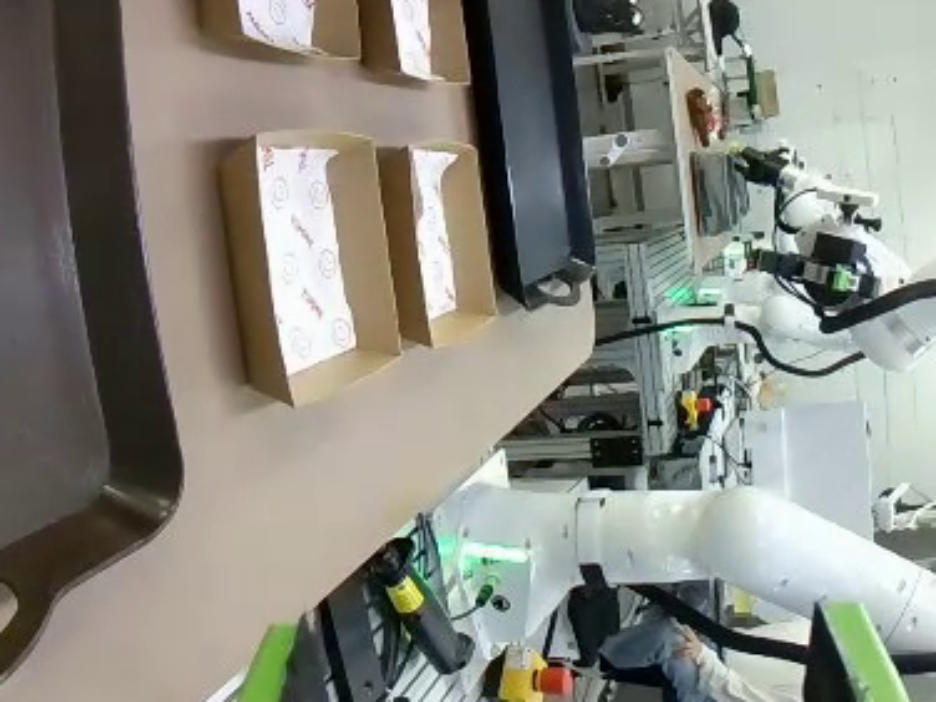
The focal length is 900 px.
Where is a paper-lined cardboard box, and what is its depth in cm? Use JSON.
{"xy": [245, 163], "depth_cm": 44.2}
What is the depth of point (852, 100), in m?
4.359
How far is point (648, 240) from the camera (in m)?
2.745
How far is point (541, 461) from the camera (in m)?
2.613
